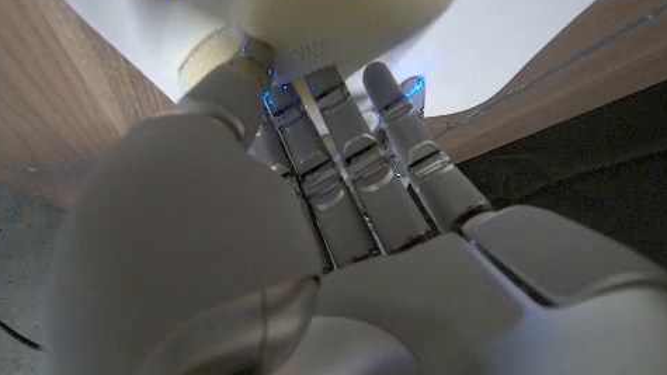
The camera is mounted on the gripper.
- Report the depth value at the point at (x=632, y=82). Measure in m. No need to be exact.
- In this image, the depth of the point at (x=632, y=82) is roughly 0.31 m.
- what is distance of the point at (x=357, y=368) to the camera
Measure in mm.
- The camera is separated from the point at (x=357, y=368) by 53 mm.
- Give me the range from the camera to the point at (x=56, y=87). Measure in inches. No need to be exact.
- From where the picture was taken, the point at (x=56, y=87) is about 6 in away.
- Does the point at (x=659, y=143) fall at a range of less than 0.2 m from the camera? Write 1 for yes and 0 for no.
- 0
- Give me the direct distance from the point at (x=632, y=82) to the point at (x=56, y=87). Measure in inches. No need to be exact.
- The point at (x=56, y=87) lies at a distance from the point at (x=632, y=82) of about 18 in.
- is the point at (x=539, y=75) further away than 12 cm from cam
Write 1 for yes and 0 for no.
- 1
